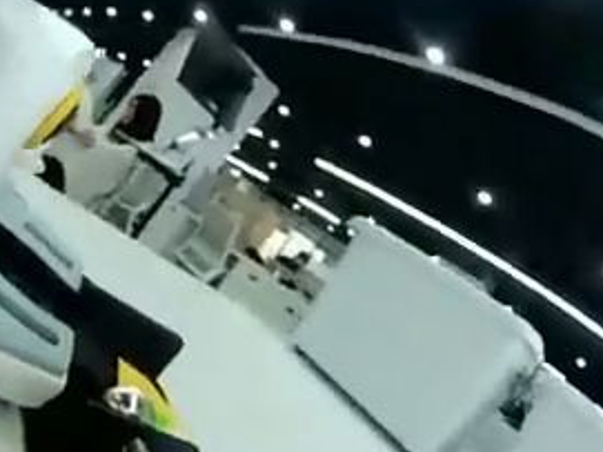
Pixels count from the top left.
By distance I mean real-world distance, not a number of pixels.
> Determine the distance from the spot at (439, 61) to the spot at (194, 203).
2.09 metres
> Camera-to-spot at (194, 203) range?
3.19 metres
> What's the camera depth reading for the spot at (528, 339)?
0.66 metres
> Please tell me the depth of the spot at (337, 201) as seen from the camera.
5.19 metres
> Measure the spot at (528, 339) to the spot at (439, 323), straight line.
0.15 metres
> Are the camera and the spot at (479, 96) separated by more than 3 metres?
yes
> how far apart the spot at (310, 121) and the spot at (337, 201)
0.94 metres
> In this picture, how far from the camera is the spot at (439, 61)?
3.26 metres
